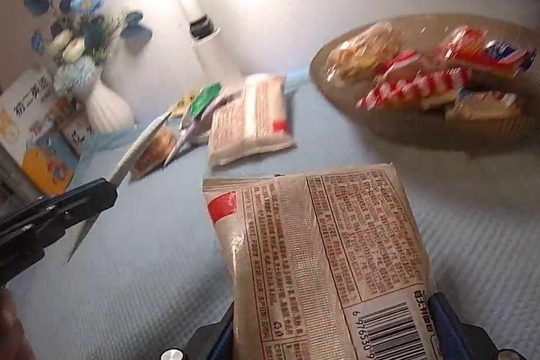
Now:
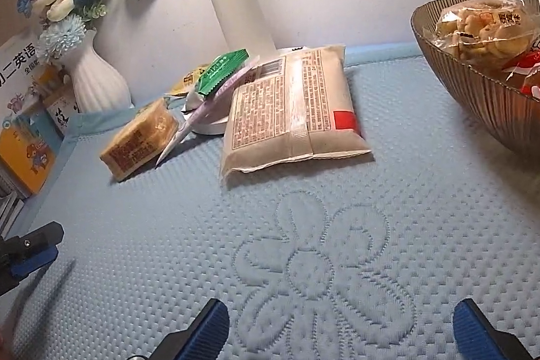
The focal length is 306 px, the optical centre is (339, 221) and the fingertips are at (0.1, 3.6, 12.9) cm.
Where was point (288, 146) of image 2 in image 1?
[245, 145]
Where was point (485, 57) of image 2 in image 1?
[355, 75]
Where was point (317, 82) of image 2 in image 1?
[264, 102]
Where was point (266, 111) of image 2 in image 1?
[233, 124]
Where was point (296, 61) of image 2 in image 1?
[251, 90]
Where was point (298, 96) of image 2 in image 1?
[252, 113]
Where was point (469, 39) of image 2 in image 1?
[344, 67]
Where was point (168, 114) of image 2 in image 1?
[169, 131]
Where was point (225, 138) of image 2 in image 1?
[209, 144]
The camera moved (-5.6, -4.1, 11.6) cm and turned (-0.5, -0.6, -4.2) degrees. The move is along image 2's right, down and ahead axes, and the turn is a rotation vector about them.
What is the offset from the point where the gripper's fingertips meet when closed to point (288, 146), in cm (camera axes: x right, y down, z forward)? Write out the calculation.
Match in image 1: (245, 145)
Lens distortion: too large to triangulate
Depth ≈ 18.9 cm
Right of the camera ≈ -3.2 cm
Down from the camera ≈ -4.8 cm
Offset = (right, down, depth) - fingertips = (-3.2, -4.8, 18.9) - (0.1, 3.6, 12.9) = (-3.3, -8.4, 6.0) cm
Would closing now pinch that exact spot? no
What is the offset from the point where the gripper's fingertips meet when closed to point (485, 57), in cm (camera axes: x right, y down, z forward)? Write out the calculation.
Match in image 1: (355, 75)
Lens distortion: too large to triangulate
Depth ≈ 14.4 cm
Right of the camera ≈ 8.5 cm
Down from the camera ≈ -9.5 cm
Offset = (right, down, depth) - fingertips = (8.5, -9.5, 14.4) - (0.1, 3.6, 12.9) = (8.4, -13.1, 1.5) cm
Would closing now pinch that exact spot? no
